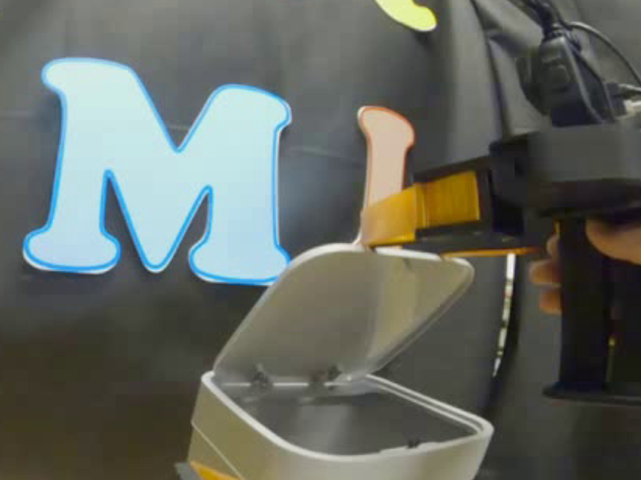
Of the grey desktop bin near [337, 458] and point [406, 112], the shallower in depth is the grey desktop bin near [337, 458].
The camera is separated from point [308, 357] by 20 inches.
Relative to the camera, point [244, 10] sits at a depth of 33 inches.
In this image, the depth of point [220, 27] is roughly 31 inches.
Between point [396, 181] and point [245, 120], the more distant from the lens is point [396, 181].
The distance from the camera to point [75, 39] is 25 inches.
